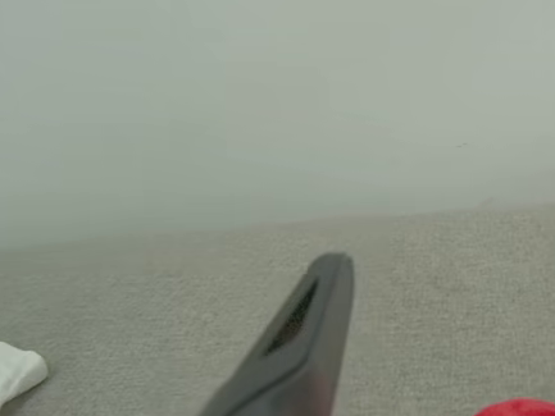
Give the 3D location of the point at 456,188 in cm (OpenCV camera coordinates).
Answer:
(17.3, -2.1, 60.2)

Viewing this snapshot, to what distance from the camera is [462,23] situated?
0.526 m

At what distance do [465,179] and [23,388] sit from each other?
0.400 meters

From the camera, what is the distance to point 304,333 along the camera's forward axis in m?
0.091

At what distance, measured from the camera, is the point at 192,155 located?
66.6cm

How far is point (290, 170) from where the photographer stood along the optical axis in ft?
2.112

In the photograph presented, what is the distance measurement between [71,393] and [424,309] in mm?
184

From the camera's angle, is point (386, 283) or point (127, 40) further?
point (127, 40)

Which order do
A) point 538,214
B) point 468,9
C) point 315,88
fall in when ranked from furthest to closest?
point 315,88 → point 468,9 → point 538,214

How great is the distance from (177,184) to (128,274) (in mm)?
236

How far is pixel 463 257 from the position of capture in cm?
37.2

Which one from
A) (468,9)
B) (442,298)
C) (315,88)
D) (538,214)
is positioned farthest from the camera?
(315,88)

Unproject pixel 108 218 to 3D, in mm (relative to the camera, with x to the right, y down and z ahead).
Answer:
(-169, 11, 735)

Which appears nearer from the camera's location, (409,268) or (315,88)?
(409,268)

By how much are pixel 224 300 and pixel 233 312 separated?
1.6 cm

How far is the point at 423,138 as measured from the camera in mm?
586

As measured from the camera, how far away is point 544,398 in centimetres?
25.4

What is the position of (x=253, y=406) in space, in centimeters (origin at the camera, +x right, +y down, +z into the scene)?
(-0.3, 2.4, 8.0)

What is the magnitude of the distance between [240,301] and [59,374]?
0.098 meters

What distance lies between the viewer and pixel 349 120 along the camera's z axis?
1.967 ft

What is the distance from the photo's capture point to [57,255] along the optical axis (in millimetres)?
529

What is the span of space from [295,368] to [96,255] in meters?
0.442
